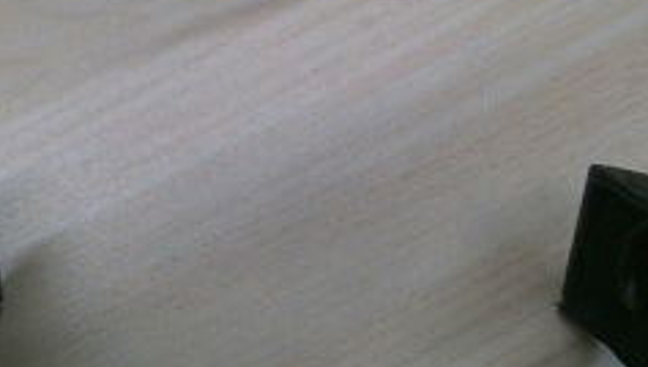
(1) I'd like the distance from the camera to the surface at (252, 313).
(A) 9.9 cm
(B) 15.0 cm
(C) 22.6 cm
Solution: A
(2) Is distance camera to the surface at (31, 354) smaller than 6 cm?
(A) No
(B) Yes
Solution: A
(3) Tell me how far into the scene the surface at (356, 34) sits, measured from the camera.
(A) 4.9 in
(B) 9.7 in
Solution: A
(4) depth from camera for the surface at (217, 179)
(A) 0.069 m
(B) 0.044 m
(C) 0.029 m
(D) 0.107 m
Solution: D
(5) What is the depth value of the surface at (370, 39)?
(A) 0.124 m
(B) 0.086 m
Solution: A
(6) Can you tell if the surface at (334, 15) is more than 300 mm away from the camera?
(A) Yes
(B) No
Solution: B
